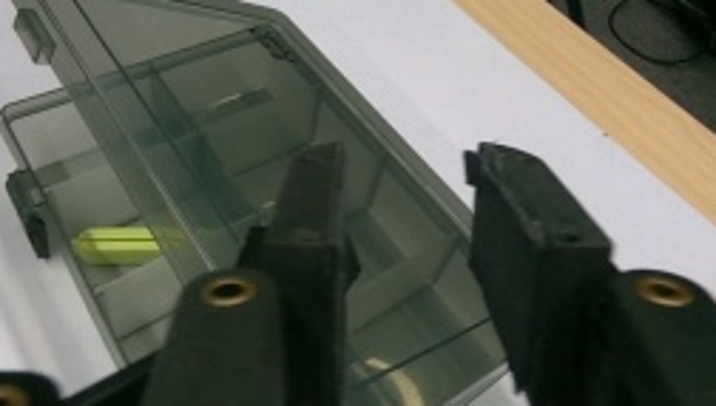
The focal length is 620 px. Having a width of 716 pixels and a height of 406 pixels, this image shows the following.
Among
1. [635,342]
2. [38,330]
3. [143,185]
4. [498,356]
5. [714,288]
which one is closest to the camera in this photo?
[635,342]

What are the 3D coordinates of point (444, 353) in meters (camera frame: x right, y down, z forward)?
(0.030, 0.052, 0.217)

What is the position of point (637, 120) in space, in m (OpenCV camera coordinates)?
(0.189, -0.056, 0.413)

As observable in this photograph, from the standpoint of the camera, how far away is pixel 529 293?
0.256 feet

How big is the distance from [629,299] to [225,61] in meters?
0.246

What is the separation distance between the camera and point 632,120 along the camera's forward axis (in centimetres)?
41.2

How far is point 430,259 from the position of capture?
247mm

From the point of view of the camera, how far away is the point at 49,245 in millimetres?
262

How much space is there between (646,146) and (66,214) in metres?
0.342

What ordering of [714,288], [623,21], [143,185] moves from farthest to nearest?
[623,21]
[714,288]
[143,185]

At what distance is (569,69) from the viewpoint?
432 millimetres

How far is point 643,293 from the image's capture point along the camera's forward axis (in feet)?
0.228

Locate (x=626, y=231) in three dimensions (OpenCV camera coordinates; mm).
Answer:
(140, 15, 322)

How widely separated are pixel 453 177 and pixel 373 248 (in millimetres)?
66

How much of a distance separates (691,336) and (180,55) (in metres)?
0.250

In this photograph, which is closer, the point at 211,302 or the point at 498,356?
the point at 211,302

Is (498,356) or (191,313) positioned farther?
(498,356)

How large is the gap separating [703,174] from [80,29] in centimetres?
36.7

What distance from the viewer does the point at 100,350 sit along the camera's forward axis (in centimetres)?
24.1

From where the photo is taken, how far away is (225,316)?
67 millimetres

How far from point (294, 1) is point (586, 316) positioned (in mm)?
353

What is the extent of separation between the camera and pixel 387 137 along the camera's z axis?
0.273 m

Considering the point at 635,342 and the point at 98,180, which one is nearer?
the point at 635,342
